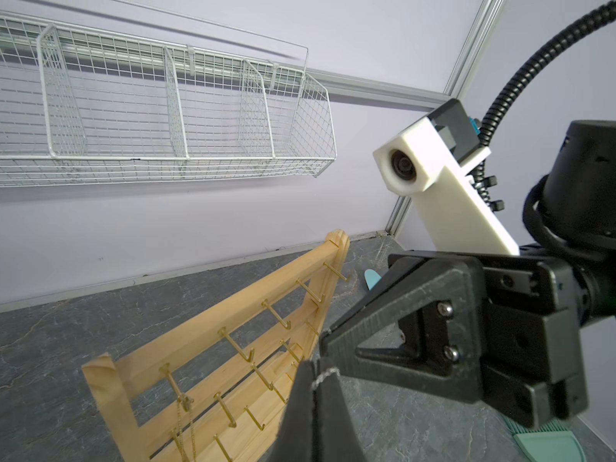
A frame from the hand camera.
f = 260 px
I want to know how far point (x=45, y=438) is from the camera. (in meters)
Depth: 0.321 meters.
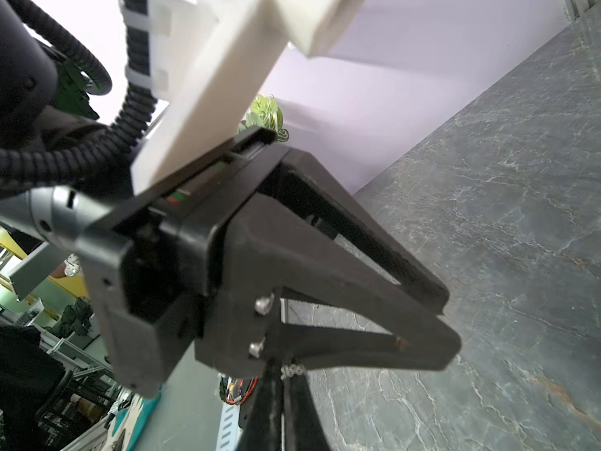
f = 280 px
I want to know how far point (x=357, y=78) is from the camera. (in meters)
Depth: 0.572 meters.
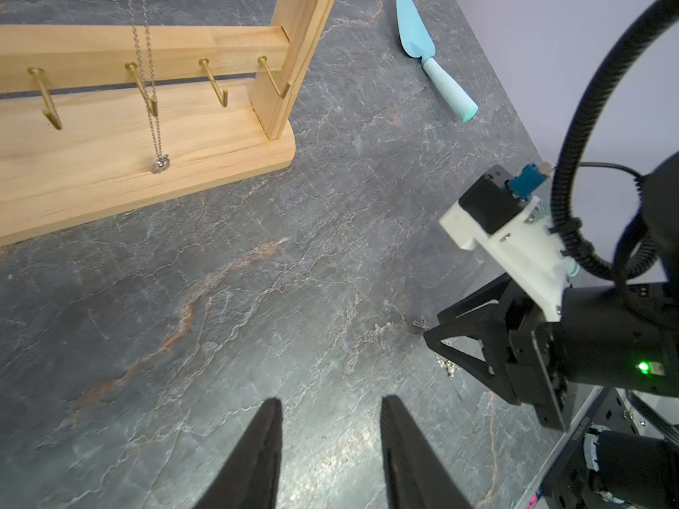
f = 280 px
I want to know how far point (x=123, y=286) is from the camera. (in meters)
Depth: 0.189 meters.
